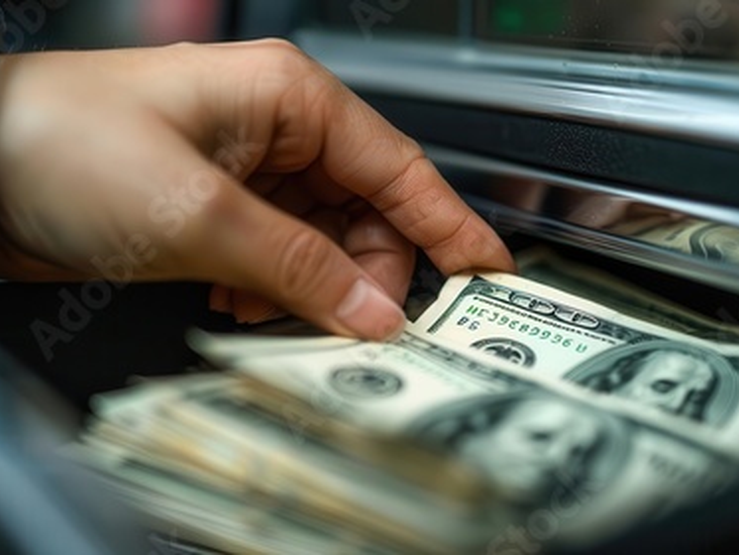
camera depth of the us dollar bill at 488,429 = 358 mm
